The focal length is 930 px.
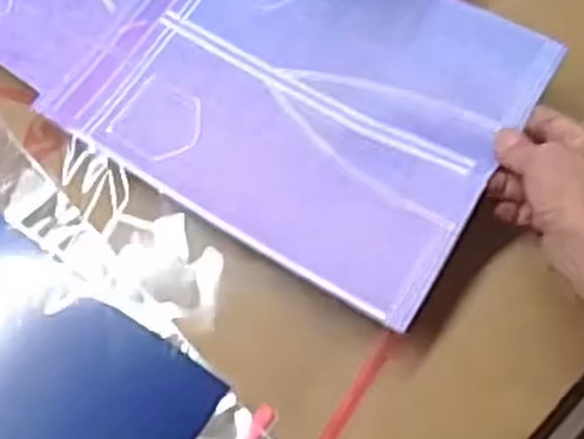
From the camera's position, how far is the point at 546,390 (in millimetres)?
562

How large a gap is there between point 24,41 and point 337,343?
294 mm

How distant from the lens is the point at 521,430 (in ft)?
1.84

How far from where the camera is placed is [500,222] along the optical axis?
22.80 inches

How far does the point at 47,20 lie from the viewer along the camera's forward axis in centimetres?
63.9

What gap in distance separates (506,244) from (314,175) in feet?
0.42

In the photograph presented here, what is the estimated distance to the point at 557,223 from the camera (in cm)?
50.2

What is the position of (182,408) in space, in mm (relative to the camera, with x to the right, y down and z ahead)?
(-65, 113, 562)

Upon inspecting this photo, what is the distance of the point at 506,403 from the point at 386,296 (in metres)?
0.10

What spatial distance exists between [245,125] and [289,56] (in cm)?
5.7

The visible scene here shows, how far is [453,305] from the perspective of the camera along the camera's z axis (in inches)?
22.88

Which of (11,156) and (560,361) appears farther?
(11,156)

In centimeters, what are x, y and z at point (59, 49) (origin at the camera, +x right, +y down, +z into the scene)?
(-15.8, -11.6, 62.8)

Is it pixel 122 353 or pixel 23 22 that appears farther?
pixel 23 22

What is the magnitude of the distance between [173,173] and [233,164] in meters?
0.04

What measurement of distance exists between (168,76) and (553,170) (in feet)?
0.86

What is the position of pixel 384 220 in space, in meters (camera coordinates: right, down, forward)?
(0.057, 0.000, 0.571)

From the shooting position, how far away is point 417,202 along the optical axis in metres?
0.57

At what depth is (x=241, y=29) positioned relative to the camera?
24.87 inches

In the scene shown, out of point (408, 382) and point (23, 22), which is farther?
point (23, 22)

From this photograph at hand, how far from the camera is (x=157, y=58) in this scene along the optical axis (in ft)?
2.06
